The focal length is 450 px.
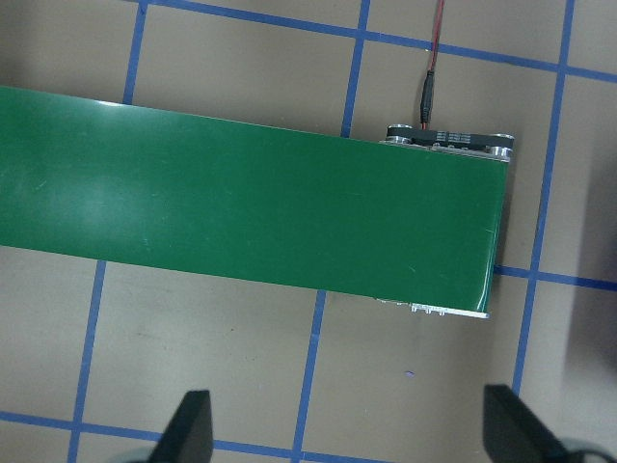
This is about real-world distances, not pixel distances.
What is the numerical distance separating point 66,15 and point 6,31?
6.6cm

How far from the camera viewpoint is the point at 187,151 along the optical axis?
0.418 meters

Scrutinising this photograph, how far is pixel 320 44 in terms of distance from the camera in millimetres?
493

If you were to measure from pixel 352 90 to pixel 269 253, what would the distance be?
0.210m

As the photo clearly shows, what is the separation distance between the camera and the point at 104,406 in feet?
1.593

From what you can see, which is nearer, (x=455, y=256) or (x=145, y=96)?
(x=455, y=256)

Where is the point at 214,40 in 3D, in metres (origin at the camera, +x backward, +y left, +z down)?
(-0.487, 0.107, -0.208)

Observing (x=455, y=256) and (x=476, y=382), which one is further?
(x=476, y=382)

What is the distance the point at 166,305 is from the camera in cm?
48.8

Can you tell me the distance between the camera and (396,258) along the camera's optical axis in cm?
42.7

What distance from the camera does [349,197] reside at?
425 millimetres

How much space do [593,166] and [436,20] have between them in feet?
0.802

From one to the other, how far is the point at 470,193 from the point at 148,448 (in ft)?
1.428

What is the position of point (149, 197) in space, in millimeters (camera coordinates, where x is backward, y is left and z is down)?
(-416, 152, -31)

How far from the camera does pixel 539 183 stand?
0.506m

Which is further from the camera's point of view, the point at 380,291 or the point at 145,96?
the point at 145,96

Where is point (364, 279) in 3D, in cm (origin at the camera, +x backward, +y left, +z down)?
(-42.5, -5.0, 4.6)

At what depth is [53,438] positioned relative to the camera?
48.3 cm

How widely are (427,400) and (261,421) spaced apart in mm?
187

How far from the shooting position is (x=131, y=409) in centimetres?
48.7

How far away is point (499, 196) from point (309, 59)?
0.816ft
